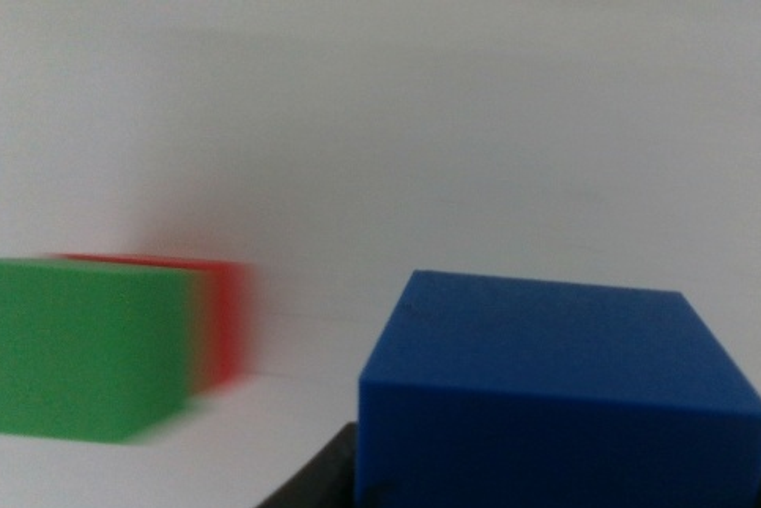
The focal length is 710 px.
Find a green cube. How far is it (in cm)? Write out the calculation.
Location: (92, 325)
Edge pixels: (88, 439), (93, 264)
Apparent span = √((93 - 88)² + (439 - 264)²) = 175 px
Real span ≈ 5.0 cm
Depth = focal length · real span / apparent span = 710 · 5.0 / 175 = 20.3 cm
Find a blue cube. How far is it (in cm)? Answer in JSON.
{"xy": [564, 412], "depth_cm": 9.0}
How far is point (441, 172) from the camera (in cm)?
29.8
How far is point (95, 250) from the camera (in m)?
0.294
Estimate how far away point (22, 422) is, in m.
0.200
